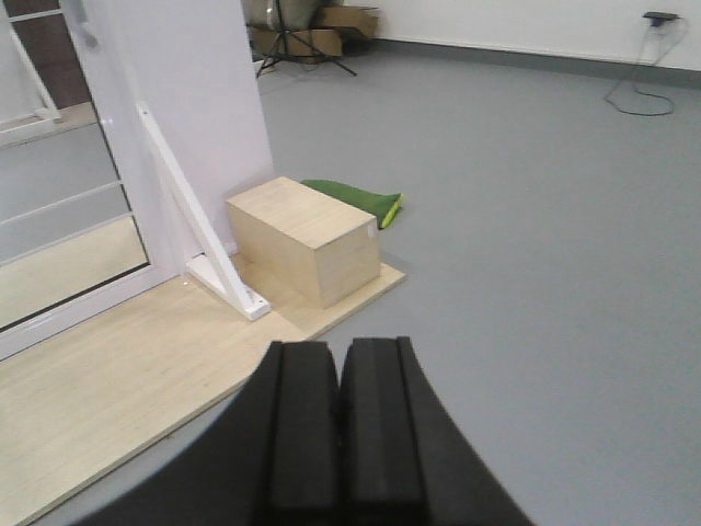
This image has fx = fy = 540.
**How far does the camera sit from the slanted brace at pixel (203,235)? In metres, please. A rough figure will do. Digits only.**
1.6

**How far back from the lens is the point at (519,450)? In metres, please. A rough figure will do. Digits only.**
1.1

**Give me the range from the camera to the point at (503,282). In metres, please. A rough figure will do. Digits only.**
1.6

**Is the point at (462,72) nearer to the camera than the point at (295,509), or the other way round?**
point at (295,509)

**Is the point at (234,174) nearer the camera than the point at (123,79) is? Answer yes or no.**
No

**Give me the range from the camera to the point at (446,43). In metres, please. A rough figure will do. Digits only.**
3.9

